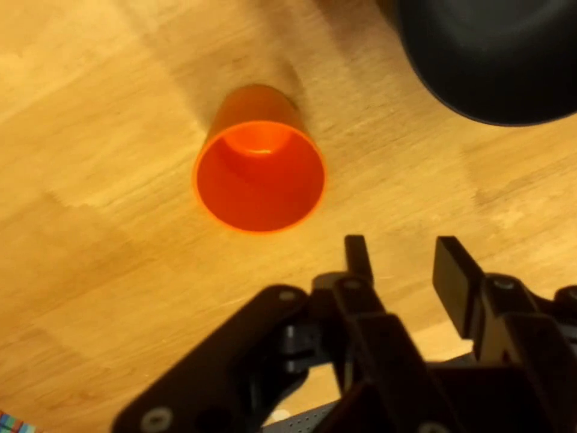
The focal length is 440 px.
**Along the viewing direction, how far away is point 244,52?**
I'd say 297 mm.

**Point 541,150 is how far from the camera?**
I'd estimate 346 mm.

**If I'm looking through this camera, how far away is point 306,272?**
Somewhere near 420 mm.

